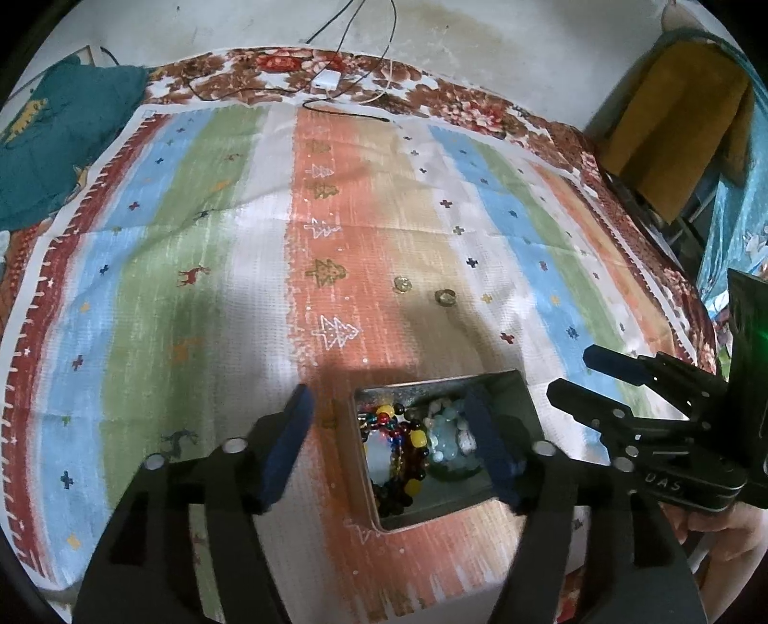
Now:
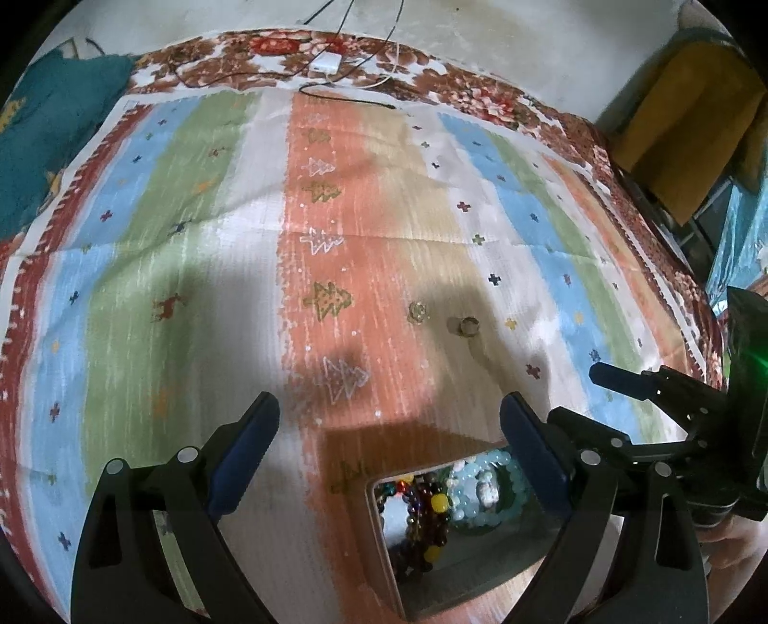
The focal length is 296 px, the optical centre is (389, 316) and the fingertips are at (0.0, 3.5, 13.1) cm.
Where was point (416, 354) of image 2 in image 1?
[399, 316]
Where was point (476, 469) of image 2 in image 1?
[453, 414]
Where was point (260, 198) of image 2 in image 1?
[271, 194]
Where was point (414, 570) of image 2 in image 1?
[396, 503]
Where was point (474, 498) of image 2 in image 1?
[452, 442]
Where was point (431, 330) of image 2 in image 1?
[412, 299]
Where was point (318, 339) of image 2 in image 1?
[317, 302]
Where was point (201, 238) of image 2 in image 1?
[222, 223]
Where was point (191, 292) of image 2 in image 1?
[212, 264]
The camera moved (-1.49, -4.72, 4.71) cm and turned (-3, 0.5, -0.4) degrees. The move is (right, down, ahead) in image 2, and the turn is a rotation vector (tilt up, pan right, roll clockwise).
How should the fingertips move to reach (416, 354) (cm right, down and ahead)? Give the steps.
Same point in image 1: (399, 316)
Lens distortion: small
With the camera's turn undone = (399, 316) rotated by (3, -0.5, 0.4) degrees = (396, 301)
Disparity in y = 301 - 354 = -53 px
Pixels from centre = 301 - 316 = -15 px
Depth = (focal length * move down - pixels from centre * move ahead) / disparity = (296 * (-4.72) - (-15) * 4.71) / (-53) = (-1397.12 - (-70.65)) / (-53) = -1326.47 / (-53) = 25.0 cm
Right of the camera = (x - centre x) * depth / focal length = (416 - 389) * 25.0 / 296 = 2.3 cm
Down from the camera = (y - centre y) * depth / focal length = (354 - 316) * 25.0 / 296 = 3.2 cm
From the fingertips = (right, down, depth) - fingertips = (2.3, 3.2, 25.0) - (0.0, 3.5, 13.1) = (2.3, -0.3, 11.9) cm
Between the fingers? no
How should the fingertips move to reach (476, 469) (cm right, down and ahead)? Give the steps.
Same point in image 1: (453, 414)
Lens distortion: too large to triangulate
Depth by eye ≈ 20.6 cm
Right of the camera ≈ 7.0 cm
Down from the camera ≈ 12.1 cm
From the fingertips = (right, down, depth) - fingertips = (7.0, 12.1, 20.6) - (0.0, 3.5, 13.1) = (7.0, 8.6, 7.5) cm
Between the fingers? no
